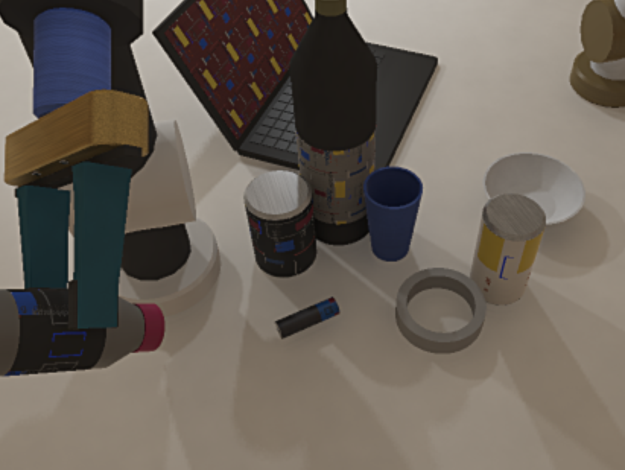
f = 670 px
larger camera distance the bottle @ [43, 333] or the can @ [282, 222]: The can
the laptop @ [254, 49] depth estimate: 968 mm
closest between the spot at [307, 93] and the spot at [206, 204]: The spot at [307, 93]
